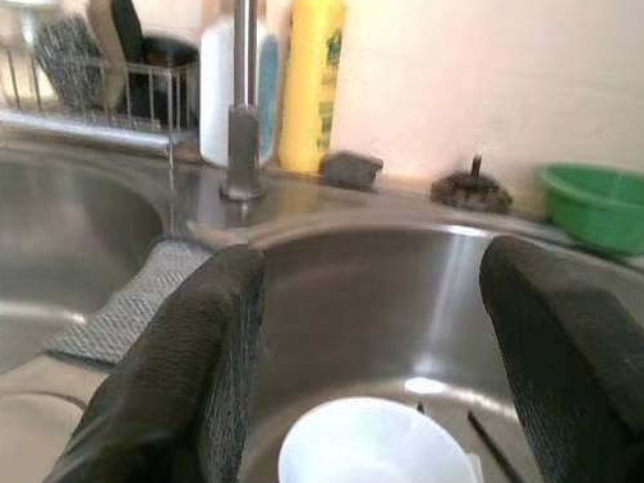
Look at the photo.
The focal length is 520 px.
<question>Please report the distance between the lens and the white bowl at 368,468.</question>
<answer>It's about 14.0 in away.</answer>
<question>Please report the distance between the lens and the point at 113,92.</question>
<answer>It's about 18.3 in away.</answer>
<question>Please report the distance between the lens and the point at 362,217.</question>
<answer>It's about 16.8 in away.</answer>
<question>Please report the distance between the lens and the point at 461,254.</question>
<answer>It's about 16.6 in away.</answer>
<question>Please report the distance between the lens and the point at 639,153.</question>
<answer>It's about 19.0 in away.</answer>
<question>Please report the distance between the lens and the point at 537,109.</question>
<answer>It's about 18.8 in away.</answer>
